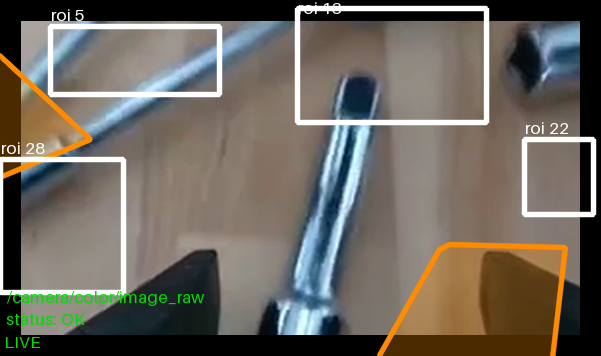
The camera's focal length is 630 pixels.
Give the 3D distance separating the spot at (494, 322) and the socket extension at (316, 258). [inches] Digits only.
1.2
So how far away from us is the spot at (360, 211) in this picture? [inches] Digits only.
5.0
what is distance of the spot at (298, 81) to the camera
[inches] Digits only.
5.5
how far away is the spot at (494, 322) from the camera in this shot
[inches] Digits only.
4.0
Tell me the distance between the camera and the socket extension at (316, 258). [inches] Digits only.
4.4
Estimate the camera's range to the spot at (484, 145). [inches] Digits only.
5.3
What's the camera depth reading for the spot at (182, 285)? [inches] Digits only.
3.4
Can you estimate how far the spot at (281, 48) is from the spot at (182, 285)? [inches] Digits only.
2.8
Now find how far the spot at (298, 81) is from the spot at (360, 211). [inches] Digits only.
1.3
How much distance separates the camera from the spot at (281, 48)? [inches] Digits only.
5.6
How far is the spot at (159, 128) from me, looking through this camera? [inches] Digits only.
5.2
